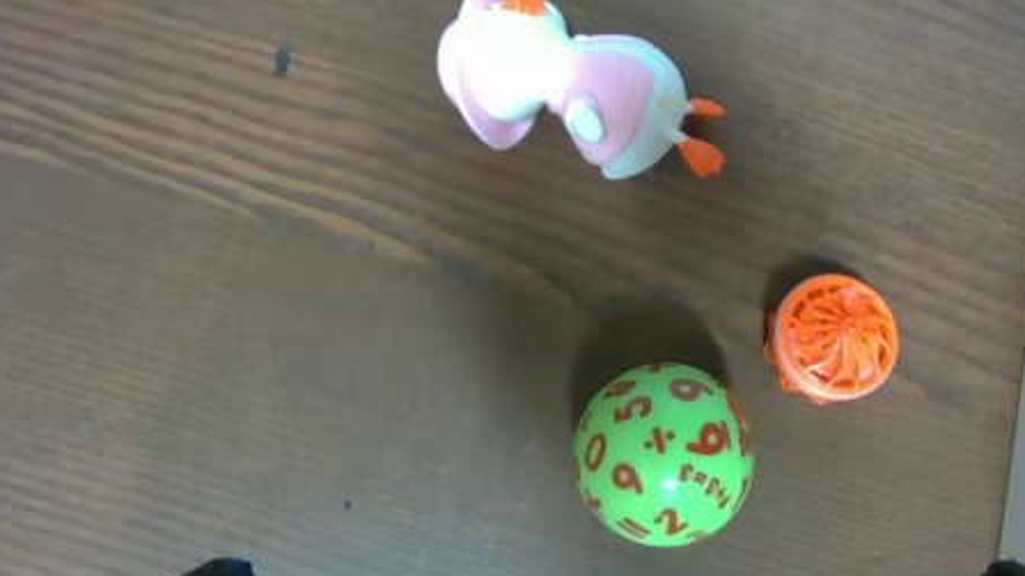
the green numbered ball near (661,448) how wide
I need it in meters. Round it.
I'd say 0.06 m.

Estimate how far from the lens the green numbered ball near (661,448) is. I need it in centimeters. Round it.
Somewhere near 25 cm.

